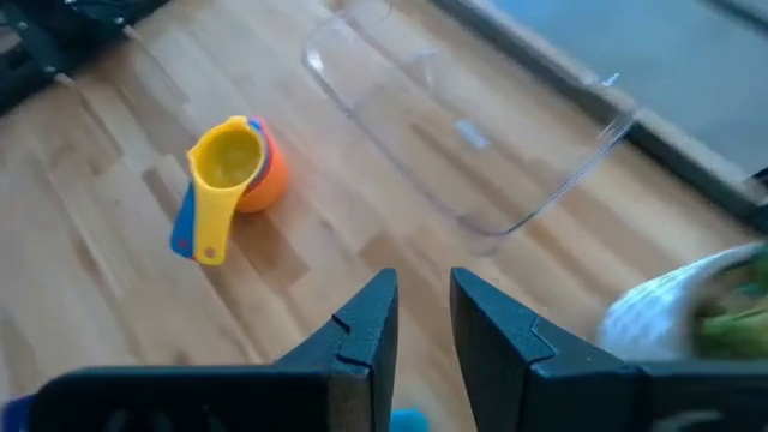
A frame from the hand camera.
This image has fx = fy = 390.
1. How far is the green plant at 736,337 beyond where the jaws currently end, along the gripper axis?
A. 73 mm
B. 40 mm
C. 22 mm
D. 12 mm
A
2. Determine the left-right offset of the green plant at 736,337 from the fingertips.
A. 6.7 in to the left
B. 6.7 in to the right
B
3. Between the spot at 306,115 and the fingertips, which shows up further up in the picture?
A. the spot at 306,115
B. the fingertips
A
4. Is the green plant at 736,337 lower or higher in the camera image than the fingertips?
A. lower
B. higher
A
